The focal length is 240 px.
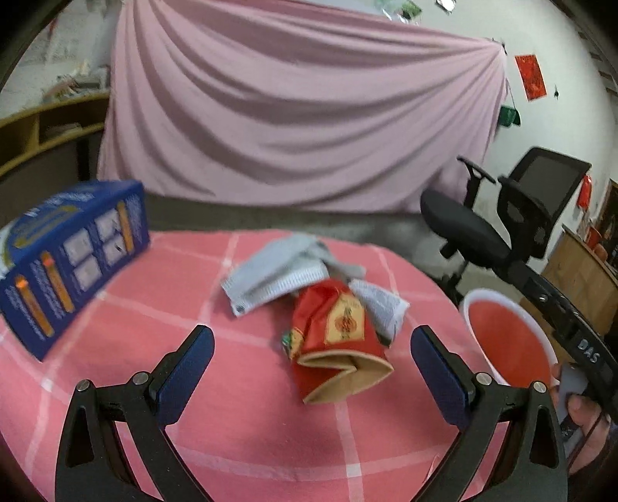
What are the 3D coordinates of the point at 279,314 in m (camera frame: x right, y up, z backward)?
(-0.026, -0.047, -0.199)

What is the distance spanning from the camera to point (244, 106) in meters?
0.74

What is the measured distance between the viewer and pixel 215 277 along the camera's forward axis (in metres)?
0.22

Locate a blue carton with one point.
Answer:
(73,251)

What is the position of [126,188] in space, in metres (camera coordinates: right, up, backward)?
(-0.172, 0.068, -0.166)

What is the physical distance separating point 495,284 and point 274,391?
6.459 ft

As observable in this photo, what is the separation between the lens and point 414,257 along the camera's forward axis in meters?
1.34

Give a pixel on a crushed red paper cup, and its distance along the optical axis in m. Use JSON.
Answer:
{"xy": [336, 344], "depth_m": 0.150}

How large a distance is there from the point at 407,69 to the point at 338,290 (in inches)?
41.82

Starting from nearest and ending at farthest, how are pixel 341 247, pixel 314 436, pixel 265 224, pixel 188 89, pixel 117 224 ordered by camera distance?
pixel 314 436, pixel 117 224, pixel 341 247, pixel 188 89, pixel 265 224

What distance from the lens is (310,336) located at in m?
0.16

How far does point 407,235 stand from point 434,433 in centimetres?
123.8

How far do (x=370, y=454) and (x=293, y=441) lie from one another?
0.162 ft

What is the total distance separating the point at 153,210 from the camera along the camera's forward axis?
3.310 ft

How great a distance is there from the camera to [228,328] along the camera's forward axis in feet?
0.57

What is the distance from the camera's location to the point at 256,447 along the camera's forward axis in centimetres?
10.1

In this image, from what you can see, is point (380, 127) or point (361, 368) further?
point (380, 127)

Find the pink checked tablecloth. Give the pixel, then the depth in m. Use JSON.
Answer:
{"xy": [232, 425], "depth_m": 0.109}

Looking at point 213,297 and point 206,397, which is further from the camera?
point 213,297

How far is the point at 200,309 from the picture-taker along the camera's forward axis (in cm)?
17.9
